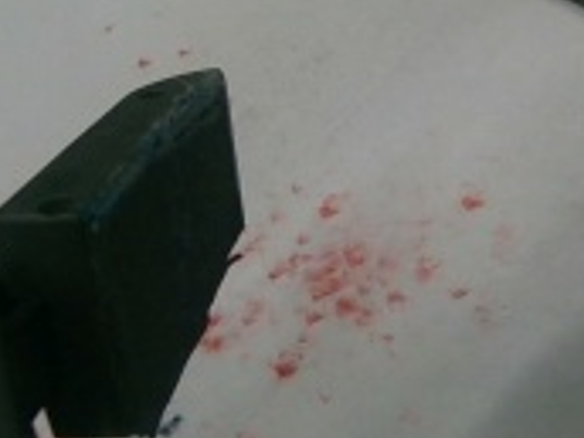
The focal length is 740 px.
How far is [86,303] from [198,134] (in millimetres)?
29

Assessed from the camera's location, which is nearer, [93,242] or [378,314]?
[93,242]

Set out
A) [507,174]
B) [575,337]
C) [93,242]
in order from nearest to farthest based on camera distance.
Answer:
[93,242] < [575,337] < [507,174]

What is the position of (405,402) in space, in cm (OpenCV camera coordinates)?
(2.1, 3.4, 13.7)

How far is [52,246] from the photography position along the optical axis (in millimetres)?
81

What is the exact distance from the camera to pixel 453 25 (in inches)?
7.14

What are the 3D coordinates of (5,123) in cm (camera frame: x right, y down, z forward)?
(-7.7, -2.7, 22.6)

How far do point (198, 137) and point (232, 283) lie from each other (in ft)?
0.227

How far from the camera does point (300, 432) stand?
0.143 meters

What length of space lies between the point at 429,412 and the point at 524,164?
0.056 meters

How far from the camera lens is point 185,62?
0.212 metres

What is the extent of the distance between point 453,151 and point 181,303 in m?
0.084

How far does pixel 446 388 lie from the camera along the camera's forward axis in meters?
0.135

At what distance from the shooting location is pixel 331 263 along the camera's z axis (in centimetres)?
15.9

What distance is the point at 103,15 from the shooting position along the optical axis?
0.238 m

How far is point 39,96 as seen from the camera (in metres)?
0.227

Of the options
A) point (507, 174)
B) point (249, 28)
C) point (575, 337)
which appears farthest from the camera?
point (249, 28)

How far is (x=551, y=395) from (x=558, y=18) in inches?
3.66

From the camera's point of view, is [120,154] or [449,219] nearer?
[120,154]

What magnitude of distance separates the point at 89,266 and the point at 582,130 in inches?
4.34

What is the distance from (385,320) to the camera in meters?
0.147

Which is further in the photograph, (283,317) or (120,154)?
(283,317)

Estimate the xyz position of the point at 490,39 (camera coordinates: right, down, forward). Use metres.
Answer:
(0.048, -0.044, 0.174)
